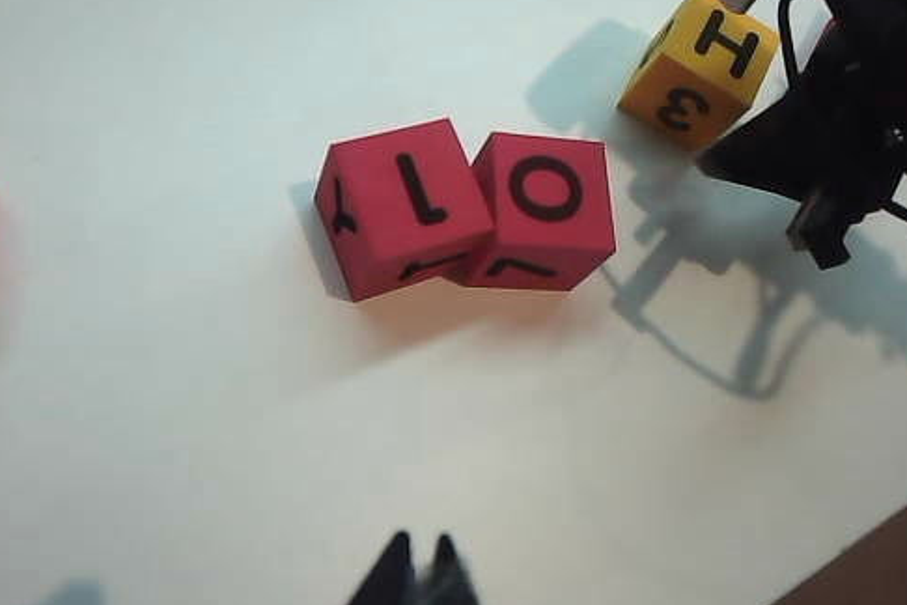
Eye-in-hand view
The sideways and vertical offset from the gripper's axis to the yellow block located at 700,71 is 0.097 m right and 0.047 m down.
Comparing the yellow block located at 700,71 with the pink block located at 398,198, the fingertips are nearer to the pink block.
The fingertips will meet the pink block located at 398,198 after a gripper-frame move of 0.032 m left, 0.065 m down and 0.219 m forward.
